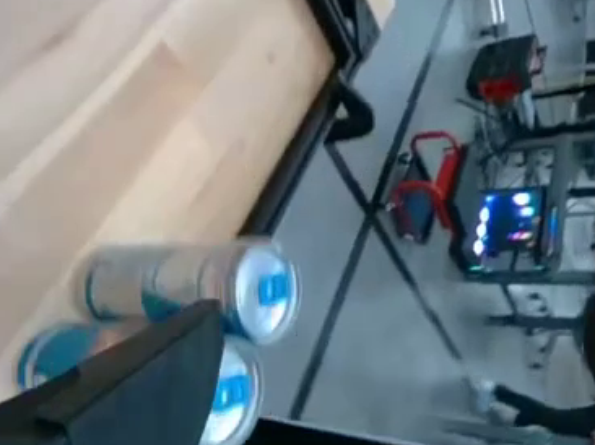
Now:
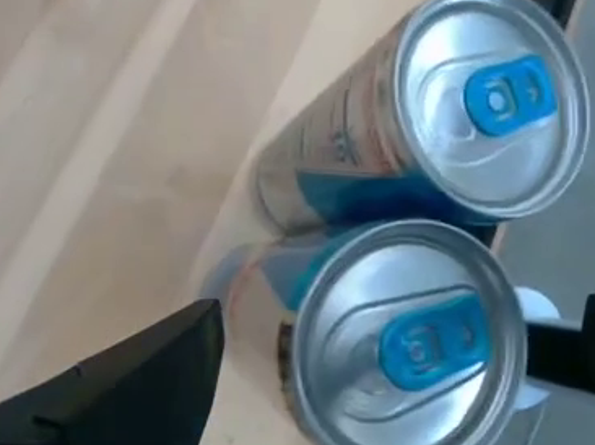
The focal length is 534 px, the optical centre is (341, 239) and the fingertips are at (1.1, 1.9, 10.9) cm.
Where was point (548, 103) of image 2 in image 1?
[287, 291]
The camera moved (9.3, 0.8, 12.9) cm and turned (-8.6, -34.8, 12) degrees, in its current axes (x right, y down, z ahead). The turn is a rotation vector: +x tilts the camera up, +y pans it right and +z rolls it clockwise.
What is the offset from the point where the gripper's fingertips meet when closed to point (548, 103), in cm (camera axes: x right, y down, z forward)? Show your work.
Same point in image 1: (287, 291)
Lens distortion: small
With the camera's turn undone = (287, 291) rotated by (8.6, 34.8, -12) degrees = (640, 183)
Shift in x = 640 − 548 = 92 px
Pixels from centre = 640 − 341 = 299 px
Depth = (focal length × move right − pixels from centre × move ahead) / shift = (534 × 9.3 − 299 × 12.9) / 92 = (4966.2 − 3857.1) / 92 = 1109.1 / 92 = 12.1 cm
Right of the camera = (x − centre x) × depth / focal length = (548 − 341) × 12.1 / 534 = 4.7 cm
Down from the camera = (y − centre y) × depth / focal length = (103 − 239) × 12.1 / 534 = -3.1 cm
From the fingertips = (right, down, depth) − fingertips = (4.7, -3.1, 12.1) − (1.1, 1.9, 10.9) = (3.6, -5.0, 1.2) cm
If I closed now, would that point be between the fingertips? no
